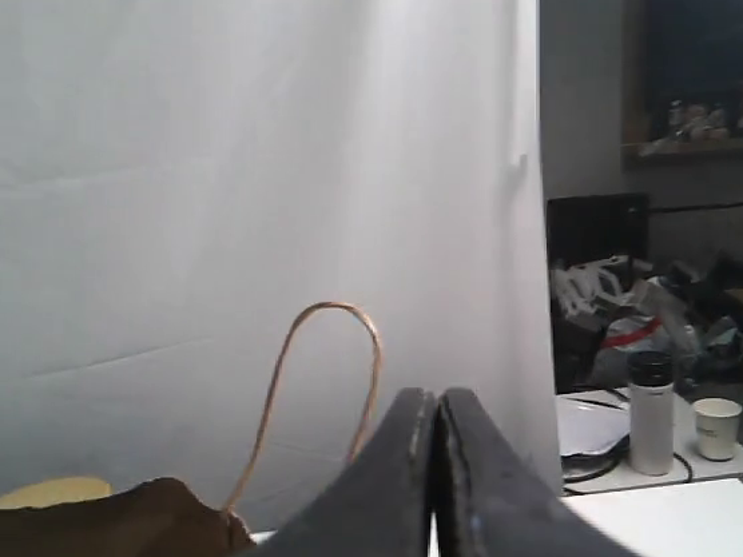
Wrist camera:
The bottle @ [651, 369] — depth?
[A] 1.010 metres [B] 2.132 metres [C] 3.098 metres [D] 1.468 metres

A

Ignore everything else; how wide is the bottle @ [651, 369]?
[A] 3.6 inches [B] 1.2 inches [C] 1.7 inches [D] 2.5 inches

D

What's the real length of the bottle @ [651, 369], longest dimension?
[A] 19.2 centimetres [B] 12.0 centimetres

A

